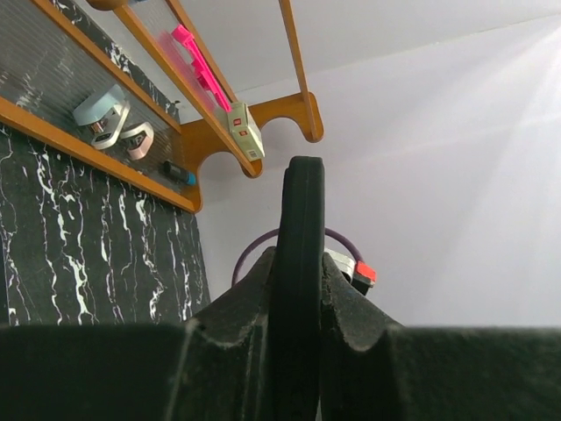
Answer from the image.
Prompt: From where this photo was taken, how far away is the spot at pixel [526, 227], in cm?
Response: roughly 74.1 centimetres

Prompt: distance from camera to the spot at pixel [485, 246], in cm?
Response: roughly 75.1 centimetres

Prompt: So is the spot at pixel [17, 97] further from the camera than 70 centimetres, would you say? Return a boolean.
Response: false

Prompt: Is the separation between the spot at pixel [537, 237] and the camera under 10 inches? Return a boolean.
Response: false

